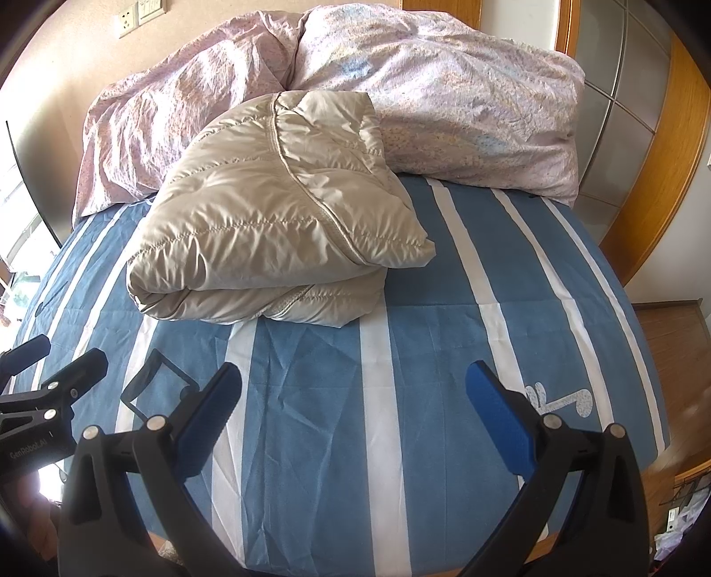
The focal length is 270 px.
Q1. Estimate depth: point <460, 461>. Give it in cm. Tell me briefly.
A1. 19 cm, roughly.

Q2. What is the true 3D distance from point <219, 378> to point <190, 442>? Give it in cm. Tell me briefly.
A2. approx 3 cm

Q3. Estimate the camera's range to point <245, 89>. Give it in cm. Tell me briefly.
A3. Approximately 34 cm.

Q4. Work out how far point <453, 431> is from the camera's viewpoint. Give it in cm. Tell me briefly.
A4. It's about 20 cm away.

